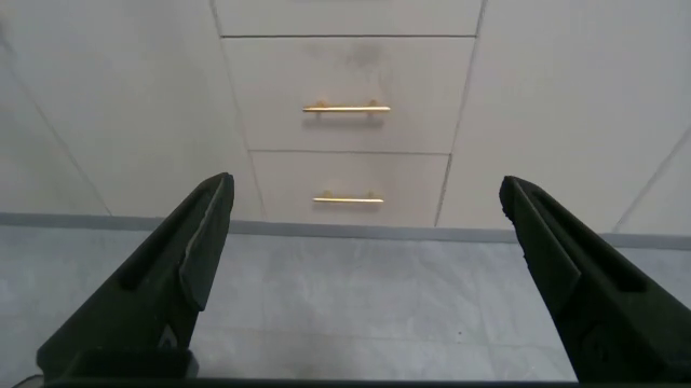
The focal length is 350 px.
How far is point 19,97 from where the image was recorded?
2.225 feet

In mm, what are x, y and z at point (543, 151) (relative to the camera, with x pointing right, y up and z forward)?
(411, 86, 723)

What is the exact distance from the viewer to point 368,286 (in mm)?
796

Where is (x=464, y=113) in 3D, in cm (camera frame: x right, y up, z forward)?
(22.8, 15.0, 66.6)

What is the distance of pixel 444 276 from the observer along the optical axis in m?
0.80

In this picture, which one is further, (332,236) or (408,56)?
(332,236)

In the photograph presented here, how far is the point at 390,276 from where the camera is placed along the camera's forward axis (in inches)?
31.91

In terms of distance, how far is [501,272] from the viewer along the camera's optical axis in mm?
810

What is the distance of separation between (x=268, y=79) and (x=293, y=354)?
0.53 m

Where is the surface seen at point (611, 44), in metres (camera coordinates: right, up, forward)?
(0.431, 0.240, 0.564)

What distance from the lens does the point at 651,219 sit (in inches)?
34.16

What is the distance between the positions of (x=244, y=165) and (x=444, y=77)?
1.473ft

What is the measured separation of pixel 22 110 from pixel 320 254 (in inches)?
26.91

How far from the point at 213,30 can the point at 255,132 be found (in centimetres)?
20.2

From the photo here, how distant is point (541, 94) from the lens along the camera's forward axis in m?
0.63

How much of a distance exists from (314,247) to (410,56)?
0.50 meters

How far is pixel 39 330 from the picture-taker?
76.6 cm

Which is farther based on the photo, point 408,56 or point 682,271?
point 682,271

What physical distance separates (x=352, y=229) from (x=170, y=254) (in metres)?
0.83

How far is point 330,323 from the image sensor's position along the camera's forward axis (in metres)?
0.73
